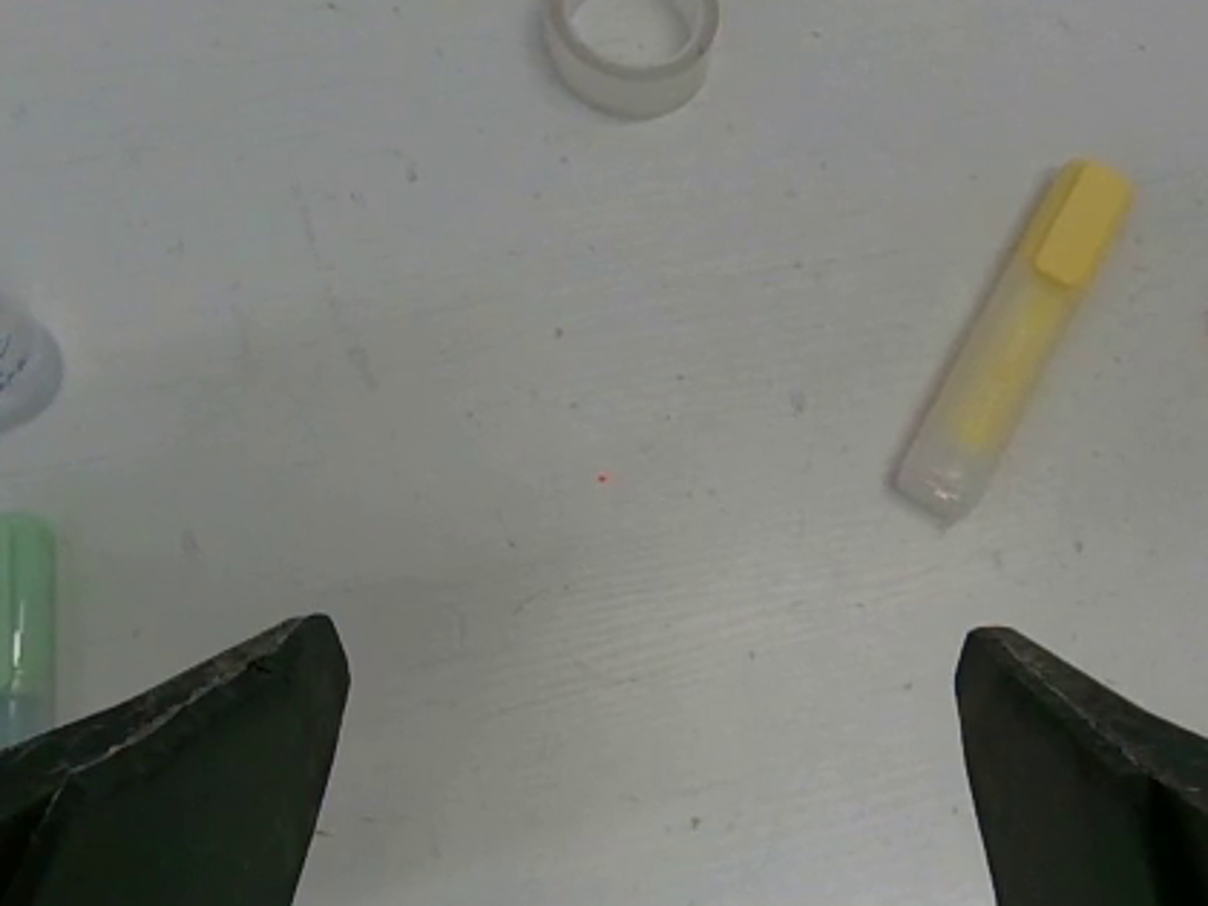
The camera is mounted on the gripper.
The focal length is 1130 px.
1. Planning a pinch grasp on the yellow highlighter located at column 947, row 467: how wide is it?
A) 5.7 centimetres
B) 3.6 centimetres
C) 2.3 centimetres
C)
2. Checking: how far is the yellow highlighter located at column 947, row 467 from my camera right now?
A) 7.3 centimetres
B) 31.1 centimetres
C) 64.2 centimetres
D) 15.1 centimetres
B)
